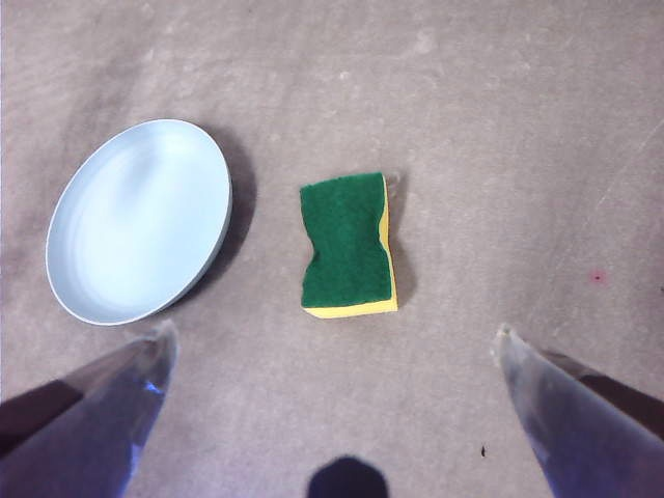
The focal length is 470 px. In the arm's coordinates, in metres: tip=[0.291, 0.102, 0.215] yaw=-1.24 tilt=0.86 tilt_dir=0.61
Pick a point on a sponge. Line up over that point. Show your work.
Sponge: at (349, 277)
Where the gripper would land: (431, 413)
Error right in the image ≈ -0.046 m
Error up in the image ≈ 0.088 m
Image right, in the arm's axes = (cos(yaw), sin(yaw)) = (cos(-1.24), sin(-1.24)) = (0.325, -0.946)
Image up, in the arm's axes = (-sin(yaw), cos(yaw)) = (0.946, 0.325)
Move = error right × image right + error up × image up = -0.046 × (0.325, -0.946) + 0.088 × (0.946, 0.325) = (0.068, 0.072) m
New position = tip + move = (0.291, 0.102) + (0.068, 0.072) = (0.359, 0.174) m
Length of the move = √(0.068² + 0.072²) = 0.099 m
Lined up before moving (within 0.02 m)? 0.099 ≥ 0.02, so no
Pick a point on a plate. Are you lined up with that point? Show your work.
Plate: at (137, 230)
Where the gripper would land: (431, 413)
Error right in the image ≈ -0.262 m
Error up in the image ≈ 0.169 m
Image right, in the arm's axes = (cos(yaw), sin(yaw)) = (cos(-1.24), sin(-1.24)) = (0.325, -0.946)
Image up, in the arm's axes = (-sin(yaw), cos(yaw)) = (0.946, 0.325)
Move = error right × image right + error up × image up = -0.262 × (0.325, -0.946) + 0.169 × (0.946, 0.325) = (0.075, 0.303) m
New position = tip + move = (0.291, 0.102) + (0.075, 0.303) = (0.366, 0.405) m
Length of the move = √(0.075² + 0.303²) = 0.312 m
Lined up (within 0.02 m)? 0.312 ≥ 0.02, so no
